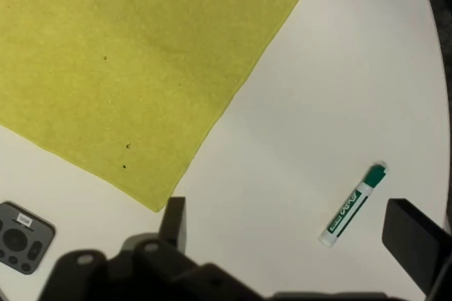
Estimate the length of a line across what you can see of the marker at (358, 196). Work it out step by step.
Physical size: about 12.3 cm
Edge pixels: (324, 243), (382, 164)
Size in the image = sqrt((382 - 324)^2 + (243 - 164)^2) = 98 px
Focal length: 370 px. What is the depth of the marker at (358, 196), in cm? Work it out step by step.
Distance = focal length * physical size / size in the image = 370 * 12.3 / 98 = 46.4 cm
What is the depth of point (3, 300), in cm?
53.4
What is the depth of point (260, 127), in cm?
45.9
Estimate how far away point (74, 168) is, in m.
0.481
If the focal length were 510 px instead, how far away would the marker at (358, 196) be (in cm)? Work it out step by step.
Distance = focal length * physical size / size in the image = 510 * 12.3 / 98 = 64.0 cm
